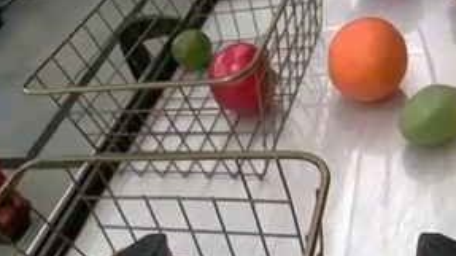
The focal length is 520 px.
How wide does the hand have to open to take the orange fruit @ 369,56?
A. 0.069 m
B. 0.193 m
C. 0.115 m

A

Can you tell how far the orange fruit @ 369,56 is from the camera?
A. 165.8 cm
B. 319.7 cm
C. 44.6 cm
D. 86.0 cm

C

